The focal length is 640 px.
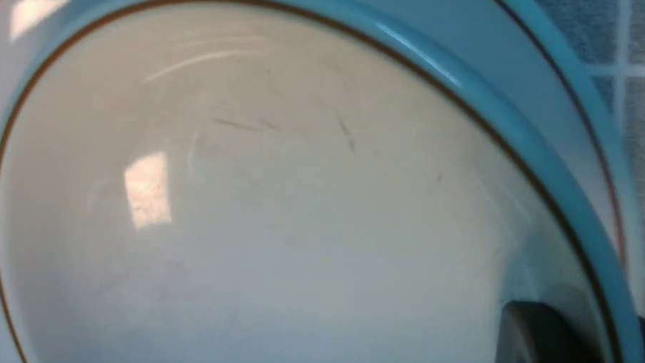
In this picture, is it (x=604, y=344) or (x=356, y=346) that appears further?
(x=356, y=346)

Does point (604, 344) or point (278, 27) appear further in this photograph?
point (278, 27)

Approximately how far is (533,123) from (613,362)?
0.200 ft

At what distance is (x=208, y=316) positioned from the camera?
15.3 cm

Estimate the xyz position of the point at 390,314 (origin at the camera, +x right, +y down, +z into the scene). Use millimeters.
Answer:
(15, 29, 138)

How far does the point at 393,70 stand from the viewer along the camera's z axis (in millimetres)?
124

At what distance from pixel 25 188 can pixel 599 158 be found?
13.5cm

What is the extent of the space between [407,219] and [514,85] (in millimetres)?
40

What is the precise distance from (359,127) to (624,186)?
2.53 inches

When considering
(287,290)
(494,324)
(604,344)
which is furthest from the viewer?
(287,290)

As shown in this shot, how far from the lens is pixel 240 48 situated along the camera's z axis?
135mm

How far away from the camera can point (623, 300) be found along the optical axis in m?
0.102

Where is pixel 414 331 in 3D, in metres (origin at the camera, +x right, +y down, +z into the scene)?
(0.020, 0.032, 0.136)

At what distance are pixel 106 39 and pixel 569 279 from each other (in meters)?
0.105

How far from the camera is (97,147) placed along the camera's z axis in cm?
15.0

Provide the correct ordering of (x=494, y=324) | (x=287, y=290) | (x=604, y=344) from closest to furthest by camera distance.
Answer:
(x=604, y=344) < (x=494, y=324) < (x=287, y=290)

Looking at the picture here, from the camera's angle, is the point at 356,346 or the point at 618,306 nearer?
the point at 618,306

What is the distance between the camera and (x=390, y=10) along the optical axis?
0.139 meters

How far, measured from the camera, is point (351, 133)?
133 millimetres

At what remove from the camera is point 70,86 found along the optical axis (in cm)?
14.6

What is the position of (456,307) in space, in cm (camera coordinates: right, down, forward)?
(2.7, 2.6, 13.0)

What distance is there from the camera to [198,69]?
14.0 cm

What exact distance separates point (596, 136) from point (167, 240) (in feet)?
0.333
